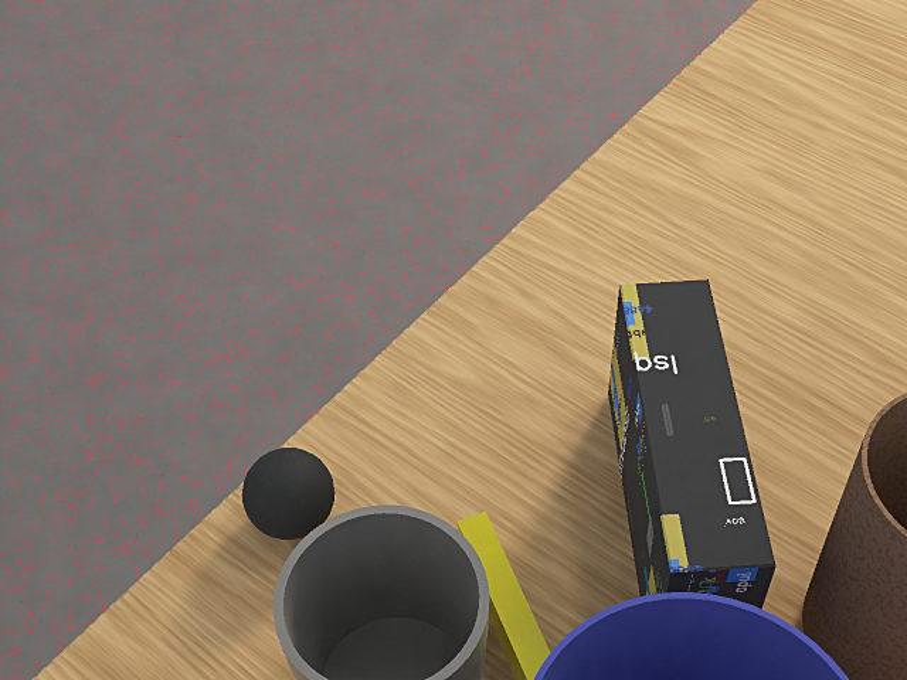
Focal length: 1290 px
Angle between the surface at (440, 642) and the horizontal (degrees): 1
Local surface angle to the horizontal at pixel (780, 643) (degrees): 90
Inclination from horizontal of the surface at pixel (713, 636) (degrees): 89
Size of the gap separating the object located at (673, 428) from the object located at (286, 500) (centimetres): 12.7
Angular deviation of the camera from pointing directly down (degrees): 39
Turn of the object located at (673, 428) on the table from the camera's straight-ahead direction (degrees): 1
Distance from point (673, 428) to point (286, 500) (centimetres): 16.3
